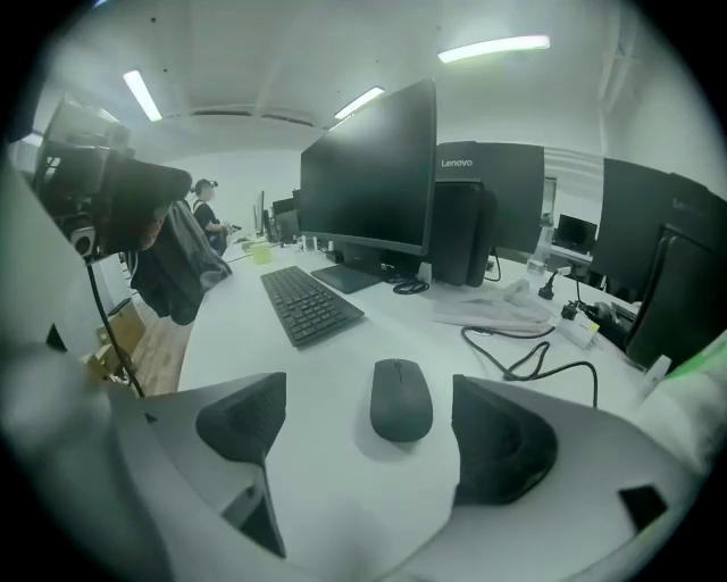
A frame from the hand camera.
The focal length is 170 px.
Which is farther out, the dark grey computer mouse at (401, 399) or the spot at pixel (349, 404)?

The spot at pixel (349, 404)

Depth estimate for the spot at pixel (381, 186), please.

Around 30.6 centimetres

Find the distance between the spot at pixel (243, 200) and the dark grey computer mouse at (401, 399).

Around 401.8 centimetres

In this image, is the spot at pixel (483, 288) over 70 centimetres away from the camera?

Nope

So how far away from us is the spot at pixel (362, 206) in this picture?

Around 35.6 centimetres

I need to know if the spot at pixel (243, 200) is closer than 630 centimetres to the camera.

Yep

